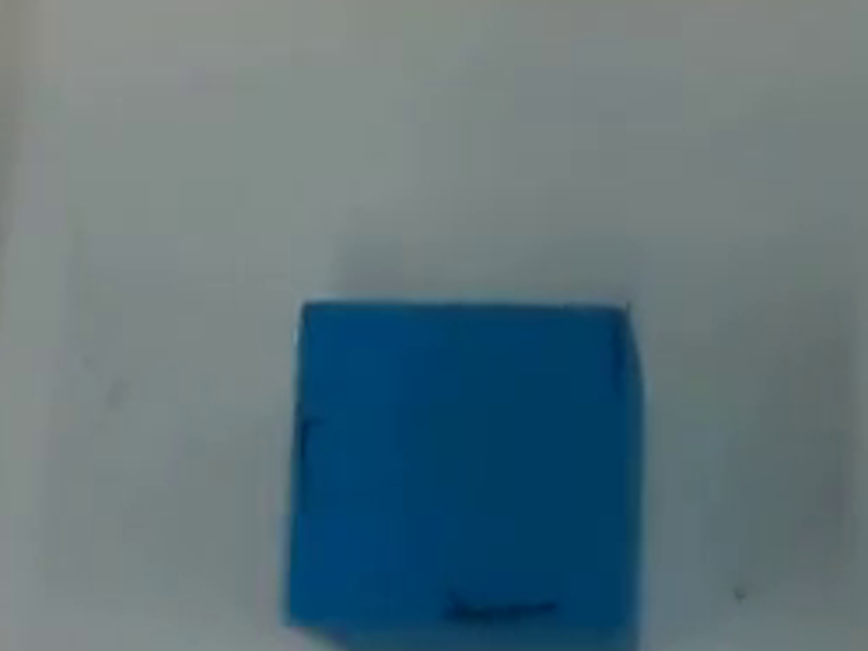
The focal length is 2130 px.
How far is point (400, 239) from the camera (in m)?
0.37
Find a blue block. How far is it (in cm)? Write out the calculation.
Position in the image: (467, 453)
Endpoints: (294, 476), (637, 484)
Size in the image = √((637 - 294)² + (484 - 476)²) = 343 px
Physical size ≈ 5.0 cm
Distance = focal length · physical size / size in the image = 2130 · 5.0 / 343 = 31.0 cm
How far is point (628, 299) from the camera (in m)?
0.36
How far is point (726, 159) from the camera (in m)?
0.37
